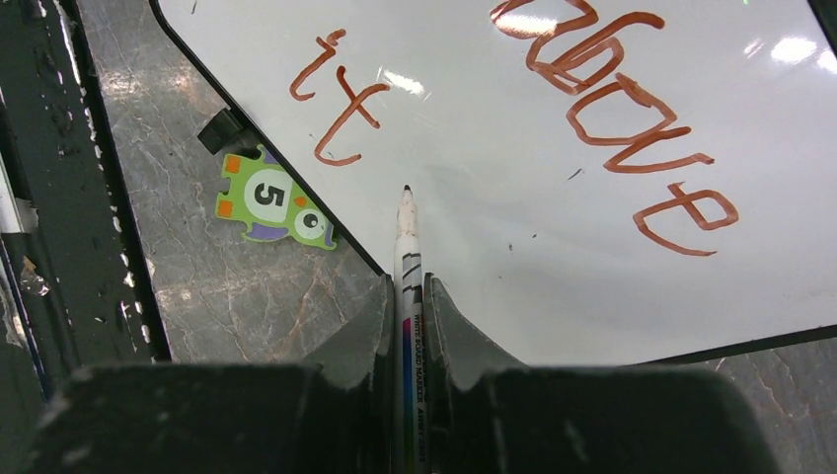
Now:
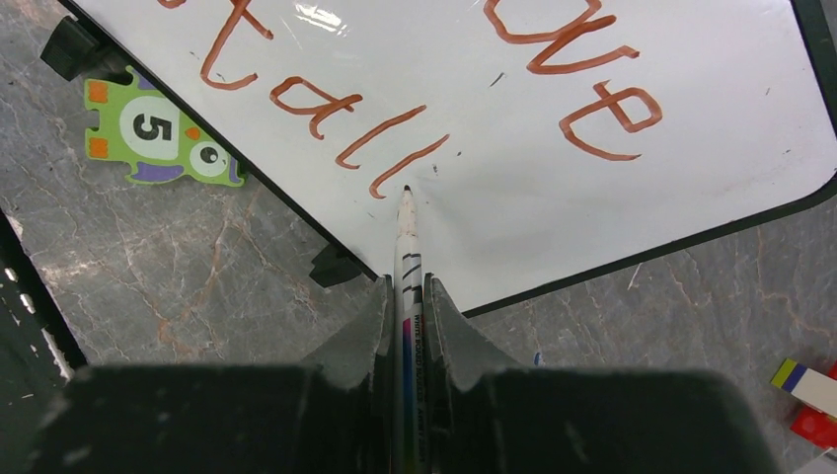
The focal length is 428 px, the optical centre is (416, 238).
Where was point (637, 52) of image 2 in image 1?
[711, 159]
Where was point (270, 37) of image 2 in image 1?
[377, 126]
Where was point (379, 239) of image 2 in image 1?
hidden
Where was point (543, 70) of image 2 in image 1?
[619, 169]
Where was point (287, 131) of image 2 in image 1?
[381, 205]
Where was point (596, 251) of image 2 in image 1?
[670, 342]
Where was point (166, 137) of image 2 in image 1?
[278, 203]
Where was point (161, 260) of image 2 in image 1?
[255, 308]
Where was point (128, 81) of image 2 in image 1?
[257, 156]
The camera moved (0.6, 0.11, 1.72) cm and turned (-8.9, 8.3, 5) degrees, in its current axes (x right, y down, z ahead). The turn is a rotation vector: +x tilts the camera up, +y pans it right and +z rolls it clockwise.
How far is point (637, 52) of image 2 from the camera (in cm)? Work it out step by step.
Match in image 1: (711, 159)
Lens distortion: small
Corrected for the turn = (711, 159) rotated by (8.9, -8.3, -5) degrees = (628, 75)
Disparity in y = 75 - 52 = 23 px
Pixels from centre = 75 - 238 = -163 px
Depth = (focal length * move down - pixels from centre * move ahead) / disparity = (428 * 0.11 - (-163) * 1.72) / 23 = (47.08 - (-280.36)) / 23 = 327.44 / 23 = 14.2 cm
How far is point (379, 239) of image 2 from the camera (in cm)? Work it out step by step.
Match in image 1: hidden, so can't triangulate
Depth by eye ~ 22.7 cm
